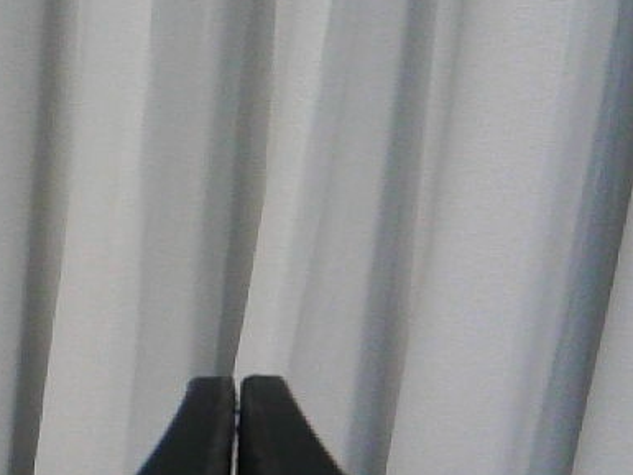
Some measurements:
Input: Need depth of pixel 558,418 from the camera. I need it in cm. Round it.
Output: Its depth is about 57 cm.
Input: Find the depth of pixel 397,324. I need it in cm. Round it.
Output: It's 56 cm away.
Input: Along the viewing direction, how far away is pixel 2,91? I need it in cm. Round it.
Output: That's 50 cm.
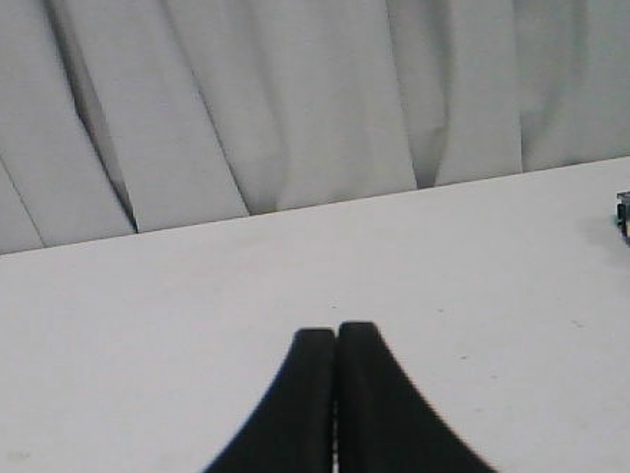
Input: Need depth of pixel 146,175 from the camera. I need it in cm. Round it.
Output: Its depth is about 68 cm.
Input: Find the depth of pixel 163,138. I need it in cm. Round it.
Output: It's 66 cm away.
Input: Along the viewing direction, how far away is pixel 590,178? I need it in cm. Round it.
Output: That's 65 cm.
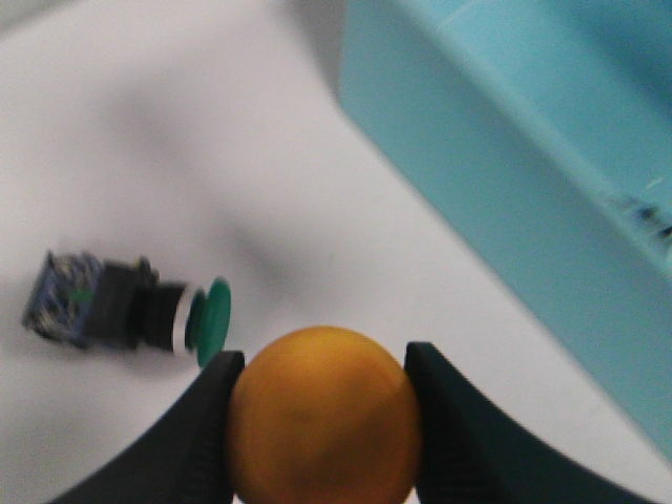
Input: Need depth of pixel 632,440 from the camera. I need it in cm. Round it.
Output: Its depth is about 25 cm.
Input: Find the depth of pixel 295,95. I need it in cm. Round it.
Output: It's 29 cm away.
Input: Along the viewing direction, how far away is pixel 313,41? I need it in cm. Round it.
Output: That's 30 cm.
